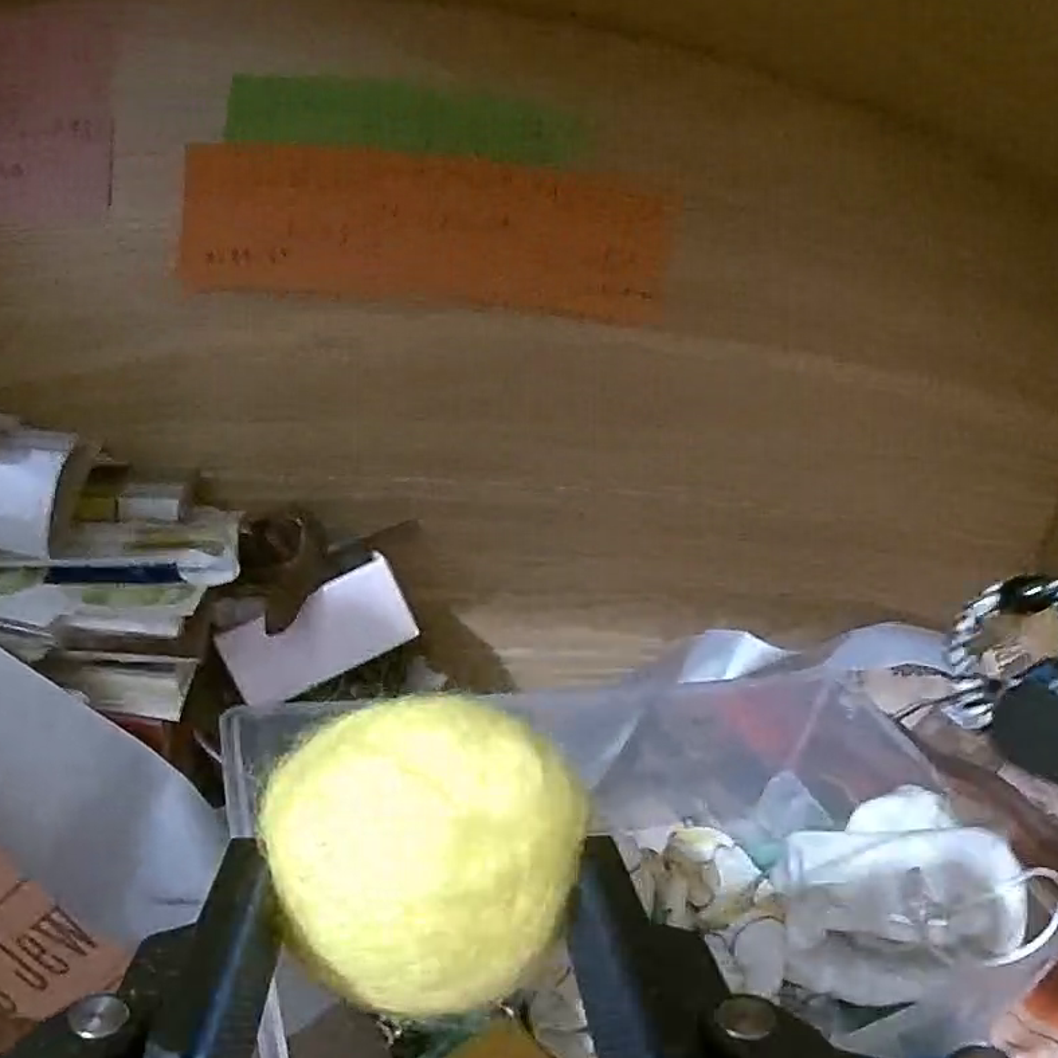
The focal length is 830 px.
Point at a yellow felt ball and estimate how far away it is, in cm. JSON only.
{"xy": [422, 830], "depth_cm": 10.1}
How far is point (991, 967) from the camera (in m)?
0.19
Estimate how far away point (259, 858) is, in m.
0.11
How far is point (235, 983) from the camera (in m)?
0.09
